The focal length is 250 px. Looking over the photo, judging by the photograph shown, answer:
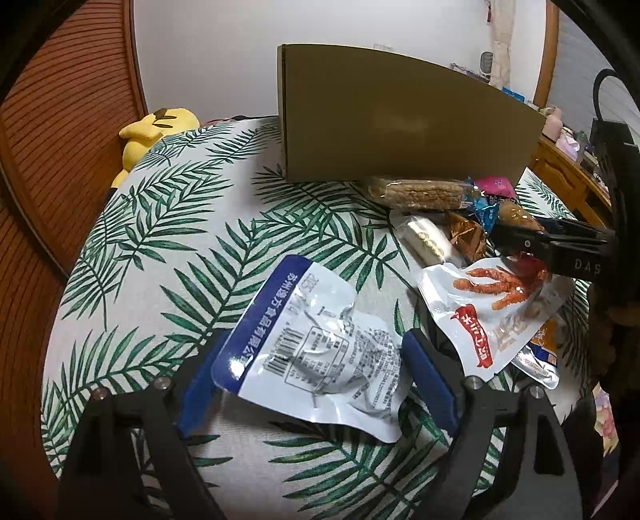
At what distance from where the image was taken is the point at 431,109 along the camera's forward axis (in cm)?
15.9

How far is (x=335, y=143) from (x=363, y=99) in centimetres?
4.5

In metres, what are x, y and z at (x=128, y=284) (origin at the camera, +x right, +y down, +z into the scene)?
(-0.132, 0.013, 0.134)

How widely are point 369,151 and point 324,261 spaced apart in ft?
0.36

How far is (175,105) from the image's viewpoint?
1385mm

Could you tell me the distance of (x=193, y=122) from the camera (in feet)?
2.56

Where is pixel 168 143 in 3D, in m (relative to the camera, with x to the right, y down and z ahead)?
(-0.226, -0.185, 0.289)

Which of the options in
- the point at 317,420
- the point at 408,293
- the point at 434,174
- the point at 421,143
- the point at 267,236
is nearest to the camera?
the point at 317,420

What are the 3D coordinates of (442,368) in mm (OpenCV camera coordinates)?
(47, 39, 78)

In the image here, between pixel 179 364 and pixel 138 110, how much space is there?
1088 mm

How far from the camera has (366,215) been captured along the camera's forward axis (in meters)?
0.19

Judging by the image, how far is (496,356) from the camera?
10.2cm

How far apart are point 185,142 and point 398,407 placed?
0.38 meters

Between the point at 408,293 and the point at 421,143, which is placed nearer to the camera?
the point at 408,293

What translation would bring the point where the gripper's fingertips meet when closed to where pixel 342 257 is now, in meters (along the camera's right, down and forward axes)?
(0.016, -0.040, 0.027)

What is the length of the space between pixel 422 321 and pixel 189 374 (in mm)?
120

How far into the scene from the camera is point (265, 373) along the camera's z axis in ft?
0.26

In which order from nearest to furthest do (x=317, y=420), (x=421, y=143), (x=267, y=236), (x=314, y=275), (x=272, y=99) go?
(x=317, y=420)
(x=314, y=275)
(x=267, y=236)
(x=421, y=143)
(x=272, y=99)

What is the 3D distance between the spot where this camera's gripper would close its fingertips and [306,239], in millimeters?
64

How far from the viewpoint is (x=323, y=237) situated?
0.552ft

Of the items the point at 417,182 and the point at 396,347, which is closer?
the point at 396,347

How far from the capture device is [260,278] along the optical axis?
144mm

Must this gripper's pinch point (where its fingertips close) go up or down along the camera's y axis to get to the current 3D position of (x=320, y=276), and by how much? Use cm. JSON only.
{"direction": "up", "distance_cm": 3.0}

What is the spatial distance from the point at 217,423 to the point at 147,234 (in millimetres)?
156

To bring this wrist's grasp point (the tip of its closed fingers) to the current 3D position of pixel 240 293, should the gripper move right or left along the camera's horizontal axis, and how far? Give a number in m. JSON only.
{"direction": "left", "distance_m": 0.045}

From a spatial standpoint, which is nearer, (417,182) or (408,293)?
(408,293)

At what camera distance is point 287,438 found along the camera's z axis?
0.09 meters
